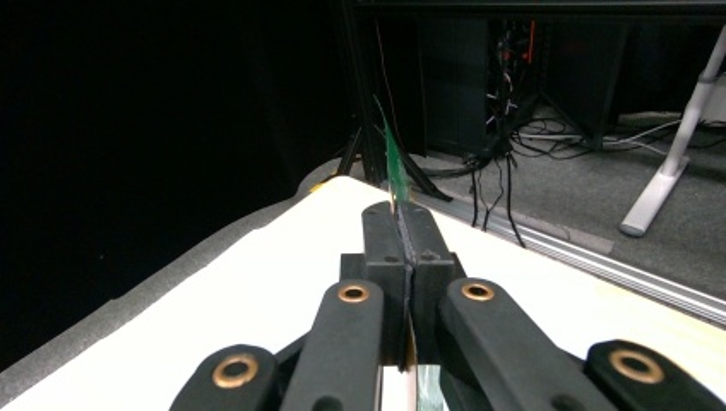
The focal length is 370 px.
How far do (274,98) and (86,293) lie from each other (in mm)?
903

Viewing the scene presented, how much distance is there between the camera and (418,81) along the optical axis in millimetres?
1557

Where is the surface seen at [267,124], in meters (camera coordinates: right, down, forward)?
(-0.359, -0.308, 1.417)

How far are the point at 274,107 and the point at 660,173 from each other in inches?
57.17

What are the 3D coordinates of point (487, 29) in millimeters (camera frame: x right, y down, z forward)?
(450, -633, 1337)

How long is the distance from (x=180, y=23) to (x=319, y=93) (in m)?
0.585

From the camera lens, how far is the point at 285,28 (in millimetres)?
1322

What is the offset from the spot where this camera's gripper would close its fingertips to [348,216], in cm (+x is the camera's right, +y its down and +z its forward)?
(-2.8, 1.0, 41.1)

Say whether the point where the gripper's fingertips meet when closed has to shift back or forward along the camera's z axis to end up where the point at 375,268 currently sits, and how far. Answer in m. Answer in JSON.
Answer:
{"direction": "back", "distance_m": 0.034}

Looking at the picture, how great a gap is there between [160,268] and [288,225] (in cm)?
102.0

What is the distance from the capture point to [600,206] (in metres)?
1.350

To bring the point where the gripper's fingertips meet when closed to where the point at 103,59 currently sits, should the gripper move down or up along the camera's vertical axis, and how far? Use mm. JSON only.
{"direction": "up", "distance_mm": 395}

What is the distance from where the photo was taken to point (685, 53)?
151.9 centimetres

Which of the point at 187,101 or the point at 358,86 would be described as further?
the point at 358,86

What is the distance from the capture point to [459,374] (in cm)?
6.7

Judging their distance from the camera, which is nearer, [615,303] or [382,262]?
[382,262]

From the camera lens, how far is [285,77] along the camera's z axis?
139.7cm

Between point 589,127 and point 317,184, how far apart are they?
1.160 m

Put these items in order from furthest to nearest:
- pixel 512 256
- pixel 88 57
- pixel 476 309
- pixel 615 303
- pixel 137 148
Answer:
pixel 137 148, pixel 88 57, pixel 512 256, pixel 615 303, pixel 476 309

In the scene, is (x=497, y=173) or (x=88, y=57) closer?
(x=88, y=57)

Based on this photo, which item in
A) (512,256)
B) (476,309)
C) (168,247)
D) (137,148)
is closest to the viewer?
(476,309)

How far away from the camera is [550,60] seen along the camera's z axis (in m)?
1.725

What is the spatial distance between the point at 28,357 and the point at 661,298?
6.219 feet

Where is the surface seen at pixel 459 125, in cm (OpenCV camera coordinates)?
(42.7, -34.8, 163.1)

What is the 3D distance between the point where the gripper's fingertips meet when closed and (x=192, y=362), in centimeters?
35.6

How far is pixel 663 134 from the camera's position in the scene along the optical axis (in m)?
1.596

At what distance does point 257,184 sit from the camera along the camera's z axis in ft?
4.877
